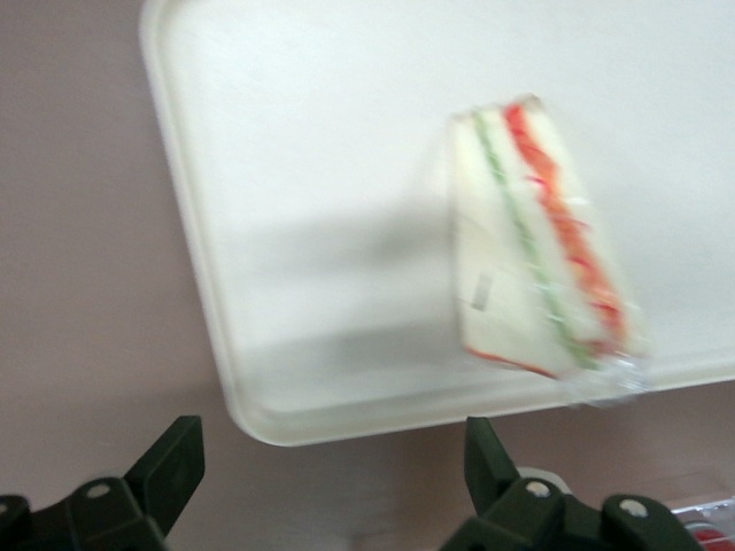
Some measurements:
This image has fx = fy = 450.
| 3D dist the surface at <619, 146> to the surface at <78, 176> (inches) | 11.9 |
| the surface at <360, 41> depth estimate (inches) | 9.0 |
| depth at the surface at <392, 40> (inches) | 9.1 |
| the surface at <619, 146> distance to camera (inches) | 10.0 |
| range to the surface at <78, 176> (inches) | 9.4 |
